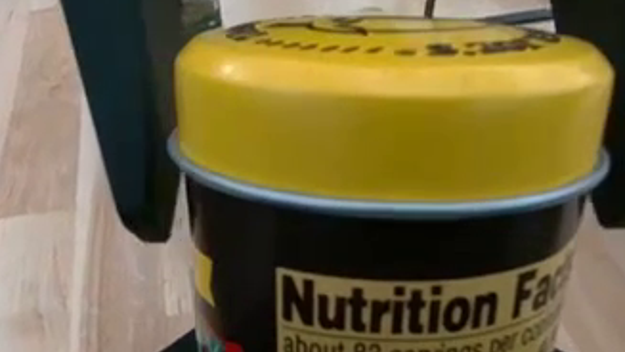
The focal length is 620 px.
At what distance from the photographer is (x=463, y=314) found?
0.06 metres

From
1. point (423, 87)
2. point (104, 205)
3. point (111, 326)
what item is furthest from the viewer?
point (104, 205)

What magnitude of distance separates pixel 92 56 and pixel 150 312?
22.5 centimetres

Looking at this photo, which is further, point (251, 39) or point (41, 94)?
point (41, 94)

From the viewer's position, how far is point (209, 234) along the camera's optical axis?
0.215ft

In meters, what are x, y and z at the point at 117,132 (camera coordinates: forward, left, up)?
(0.079, 0.025, 0.005)

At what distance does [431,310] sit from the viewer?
2.33 inches

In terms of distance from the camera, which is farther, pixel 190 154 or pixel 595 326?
pixel 595 326

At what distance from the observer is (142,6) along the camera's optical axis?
0.267ft

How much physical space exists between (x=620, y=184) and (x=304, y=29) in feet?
0.15

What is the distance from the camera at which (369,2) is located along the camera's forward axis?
50.3 centimetres

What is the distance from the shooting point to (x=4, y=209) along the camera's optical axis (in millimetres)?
335

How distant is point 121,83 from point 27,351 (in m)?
0.23

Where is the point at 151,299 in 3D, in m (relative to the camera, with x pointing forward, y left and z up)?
(0.291, 0.077, -0.059)

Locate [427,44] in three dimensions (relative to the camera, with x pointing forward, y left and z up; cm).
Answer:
(6.4, -1.1, 1.3)

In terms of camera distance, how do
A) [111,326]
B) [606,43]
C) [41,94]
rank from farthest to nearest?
[41,94] > [111,326] > [606,43]

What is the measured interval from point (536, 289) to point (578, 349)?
238 millimetres

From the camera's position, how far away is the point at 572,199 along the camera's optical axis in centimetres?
6.2

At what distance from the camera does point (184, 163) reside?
0.212ft

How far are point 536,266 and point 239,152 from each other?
0.03 m

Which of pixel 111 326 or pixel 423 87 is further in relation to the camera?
pixel 111 326

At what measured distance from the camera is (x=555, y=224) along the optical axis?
61 millimetres
